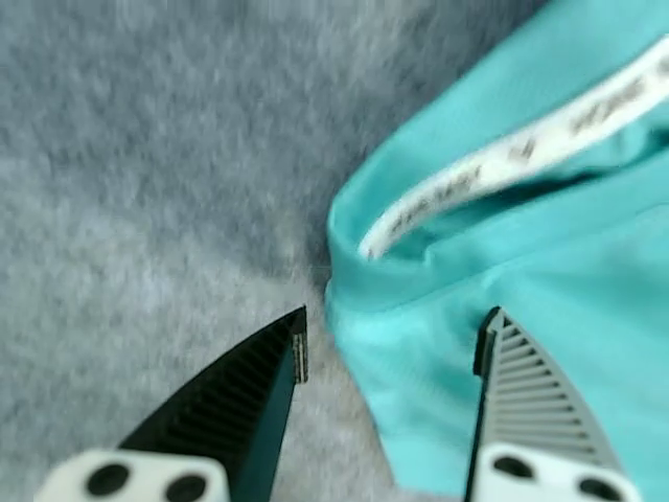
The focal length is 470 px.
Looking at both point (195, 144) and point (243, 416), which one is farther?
point (195, 144)

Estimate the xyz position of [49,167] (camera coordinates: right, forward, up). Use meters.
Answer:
(-0.077, 0.133, 0.022)

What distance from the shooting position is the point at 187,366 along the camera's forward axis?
0.517 ft

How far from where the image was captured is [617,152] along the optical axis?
0.395 ft

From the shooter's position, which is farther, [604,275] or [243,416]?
[604,275]

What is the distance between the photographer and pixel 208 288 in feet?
0.48

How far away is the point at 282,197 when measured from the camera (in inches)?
5.39

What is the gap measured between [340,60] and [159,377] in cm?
11.5

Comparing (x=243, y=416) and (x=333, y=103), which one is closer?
(x=243, y=416)

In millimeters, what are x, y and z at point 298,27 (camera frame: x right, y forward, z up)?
(-7, 121, 56)

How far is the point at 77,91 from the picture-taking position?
12.6cm

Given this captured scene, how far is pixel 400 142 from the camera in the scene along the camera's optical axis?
122 millimetres

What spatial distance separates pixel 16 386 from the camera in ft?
0.52

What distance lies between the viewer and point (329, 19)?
0.396 feet

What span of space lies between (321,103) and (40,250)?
3.68 inches

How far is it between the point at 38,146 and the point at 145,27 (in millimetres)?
45

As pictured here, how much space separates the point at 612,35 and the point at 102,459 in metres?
0.13

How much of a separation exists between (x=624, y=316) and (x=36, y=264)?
17.1 centimetres

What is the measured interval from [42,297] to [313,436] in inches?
3.93

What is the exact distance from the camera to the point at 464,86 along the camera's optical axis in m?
0.12

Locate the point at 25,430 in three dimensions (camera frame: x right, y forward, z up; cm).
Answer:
(-10.5, 16.6, -6.4)
